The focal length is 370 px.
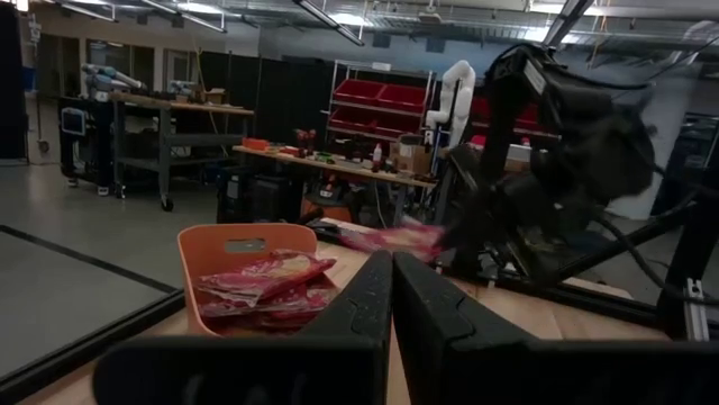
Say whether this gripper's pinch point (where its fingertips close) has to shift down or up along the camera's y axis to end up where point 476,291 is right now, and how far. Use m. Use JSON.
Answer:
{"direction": "down", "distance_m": 0.146}

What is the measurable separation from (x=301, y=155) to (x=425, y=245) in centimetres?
287.2

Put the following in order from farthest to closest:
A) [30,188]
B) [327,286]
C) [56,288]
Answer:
[30,188]
[56,288]
[327,286]

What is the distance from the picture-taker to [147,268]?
223.0cm

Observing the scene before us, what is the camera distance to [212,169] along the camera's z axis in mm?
3843

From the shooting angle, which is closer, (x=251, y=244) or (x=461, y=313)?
(x=461, y=313)

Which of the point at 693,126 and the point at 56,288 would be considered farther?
the point at 693,126

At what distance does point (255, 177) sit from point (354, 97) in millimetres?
1338

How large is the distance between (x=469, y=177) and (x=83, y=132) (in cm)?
418.9

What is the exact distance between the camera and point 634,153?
13.92 inches

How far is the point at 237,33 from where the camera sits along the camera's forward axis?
16.084 ft

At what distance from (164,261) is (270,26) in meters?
3.805

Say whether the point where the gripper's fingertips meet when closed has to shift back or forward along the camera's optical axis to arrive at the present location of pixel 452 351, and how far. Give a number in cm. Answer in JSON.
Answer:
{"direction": "back", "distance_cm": 5.0}

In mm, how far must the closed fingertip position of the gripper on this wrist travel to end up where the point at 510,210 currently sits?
339

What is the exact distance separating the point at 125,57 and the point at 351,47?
300.0 centimetres

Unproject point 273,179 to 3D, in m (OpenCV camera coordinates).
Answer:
(-0.739, -0.219, 3.044)

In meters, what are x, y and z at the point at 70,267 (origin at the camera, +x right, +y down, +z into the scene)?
(-1.718, 0.362, 2.118)

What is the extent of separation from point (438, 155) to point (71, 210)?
300.8 cm

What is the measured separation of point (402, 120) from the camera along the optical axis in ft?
11.865

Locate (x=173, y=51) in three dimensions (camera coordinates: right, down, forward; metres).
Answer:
(-2.520, -2.064, 4.822)

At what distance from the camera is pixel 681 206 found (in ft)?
2.080

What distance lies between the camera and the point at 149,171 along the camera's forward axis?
353.8 cm

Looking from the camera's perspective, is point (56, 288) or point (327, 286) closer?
point (327, 286)

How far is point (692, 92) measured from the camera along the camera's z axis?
411.9 cm

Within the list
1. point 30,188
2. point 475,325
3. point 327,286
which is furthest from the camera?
point 30,188

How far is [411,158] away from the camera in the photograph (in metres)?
3.001

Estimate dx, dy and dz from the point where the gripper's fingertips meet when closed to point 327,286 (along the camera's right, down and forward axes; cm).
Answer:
(-5.5, 8.5, 36.1)
